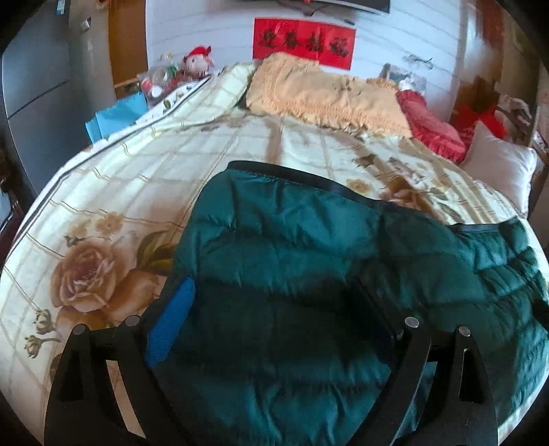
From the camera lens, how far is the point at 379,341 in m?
0.072

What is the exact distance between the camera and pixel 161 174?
33.3cm

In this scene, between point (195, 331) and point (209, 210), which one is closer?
point (195, 331)

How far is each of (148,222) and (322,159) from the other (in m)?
0.322

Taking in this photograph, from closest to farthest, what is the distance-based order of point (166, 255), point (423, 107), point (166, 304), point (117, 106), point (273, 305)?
point (166, 304), point (273, 305), point (166, 255), point (117, 106), point (423, 107)

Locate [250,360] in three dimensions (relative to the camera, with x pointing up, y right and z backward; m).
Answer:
(-0.066, -0.010, -0.087)

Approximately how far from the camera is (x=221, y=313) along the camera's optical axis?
0.336ft

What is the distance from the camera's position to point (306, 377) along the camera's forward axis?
0.268 ft

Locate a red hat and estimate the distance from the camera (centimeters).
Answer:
(200,51), 73.5 centimeters

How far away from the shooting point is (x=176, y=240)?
0.237 meters

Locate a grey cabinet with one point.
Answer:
(34, 82)

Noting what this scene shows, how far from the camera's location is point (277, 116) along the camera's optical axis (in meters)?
0.649

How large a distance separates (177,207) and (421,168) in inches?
20.93

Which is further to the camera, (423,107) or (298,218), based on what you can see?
(423,107)

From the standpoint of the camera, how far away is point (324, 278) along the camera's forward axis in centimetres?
11.5

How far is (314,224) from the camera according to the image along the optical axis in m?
0.124

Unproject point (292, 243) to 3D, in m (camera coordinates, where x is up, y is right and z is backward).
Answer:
(-0.010, 0.013, -0.124)

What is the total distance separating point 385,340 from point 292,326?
48mm

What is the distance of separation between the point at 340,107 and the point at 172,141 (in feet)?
1.913
